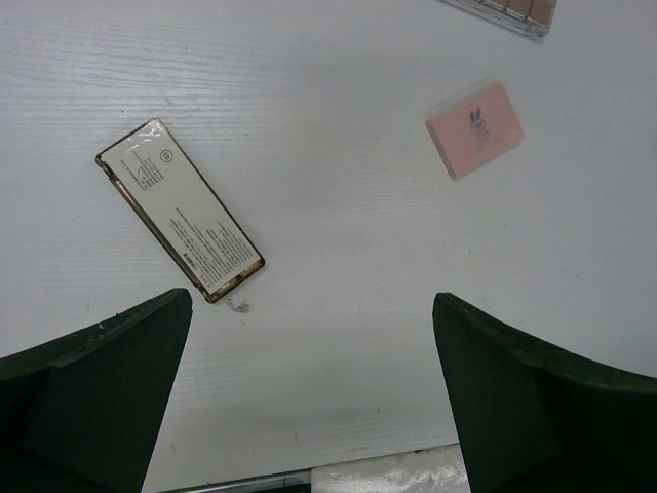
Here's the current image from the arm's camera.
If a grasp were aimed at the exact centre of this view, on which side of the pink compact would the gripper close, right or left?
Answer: Left
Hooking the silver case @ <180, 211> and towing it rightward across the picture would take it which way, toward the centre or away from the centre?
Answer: Toward the centre
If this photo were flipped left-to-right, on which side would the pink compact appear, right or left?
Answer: Left
